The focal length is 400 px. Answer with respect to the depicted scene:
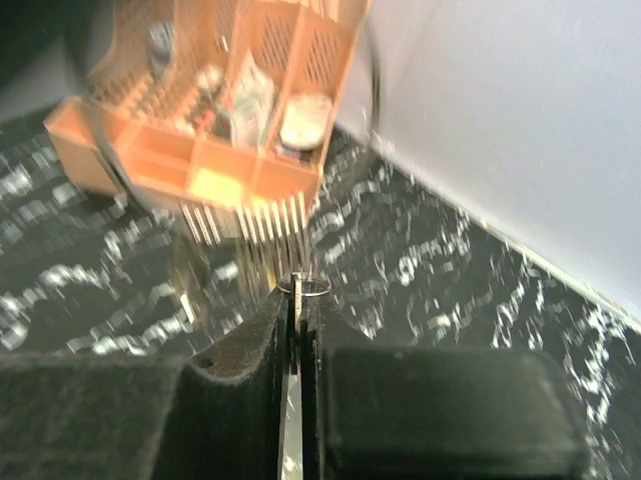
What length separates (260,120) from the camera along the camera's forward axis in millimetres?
549

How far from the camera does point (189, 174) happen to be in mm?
510

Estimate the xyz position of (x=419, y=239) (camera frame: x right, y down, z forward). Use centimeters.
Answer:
(15.2, -0.7, 61.4)

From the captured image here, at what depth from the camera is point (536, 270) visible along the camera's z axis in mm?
636

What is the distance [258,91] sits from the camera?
670 mm

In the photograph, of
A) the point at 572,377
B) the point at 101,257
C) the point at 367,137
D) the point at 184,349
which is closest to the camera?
the point at 184,349

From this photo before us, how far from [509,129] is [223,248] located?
0.452 m

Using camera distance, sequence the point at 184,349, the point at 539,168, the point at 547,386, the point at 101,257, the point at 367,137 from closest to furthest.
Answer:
1. the point at 547,386
2. the point at 184,349
3. the point at 101,257
4. the point at 539,168
5. the point at 367,137

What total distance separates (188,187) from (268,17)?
12.29 inches

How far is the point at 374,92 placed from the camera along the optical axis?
0.676 m

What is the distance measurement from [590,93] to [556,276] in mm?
285

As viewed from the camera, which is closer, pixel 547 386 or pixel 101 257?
pixel 547 386

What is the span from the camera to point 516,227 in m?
0.667

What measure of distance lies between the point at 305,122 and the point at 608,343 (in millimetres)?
579

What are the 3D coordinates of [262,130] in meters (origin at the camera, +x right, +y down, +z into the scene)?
(-0.085, -0.165, 0.573)

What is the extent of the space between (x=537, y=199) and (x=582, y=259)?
0.417 feet

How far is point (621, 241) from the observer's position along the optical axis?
58.7cm

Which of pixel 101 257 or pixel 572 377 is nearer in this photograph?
pixel 101 257

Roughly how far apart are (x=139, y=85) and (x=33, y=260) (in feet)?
1.125

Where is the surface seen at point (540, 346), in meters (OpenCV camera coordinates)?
(0.311, 0.146, 0.555)

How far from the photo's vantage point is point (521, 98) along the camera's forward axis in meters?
0.552

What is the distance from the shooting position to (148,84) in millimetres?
657

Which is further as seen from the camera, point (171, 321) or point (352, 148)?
point (352, 148)
